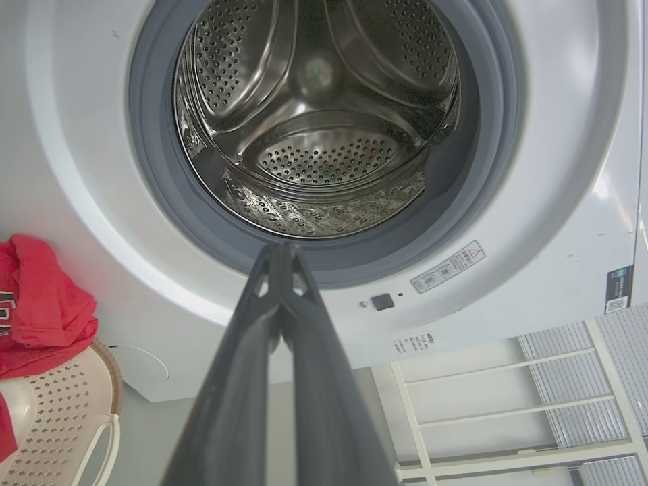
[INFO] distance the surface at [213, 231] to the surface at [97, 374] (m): 0.246
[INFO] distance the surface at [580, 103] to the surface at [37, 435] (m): 0.686
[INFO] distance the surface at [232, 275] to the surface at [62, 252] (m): 0.202
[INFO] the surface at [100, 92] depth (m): 0.274
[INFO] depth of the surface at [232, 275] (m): 0.400
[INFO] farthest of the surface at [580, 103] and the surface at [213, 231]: surface at [213, 231]
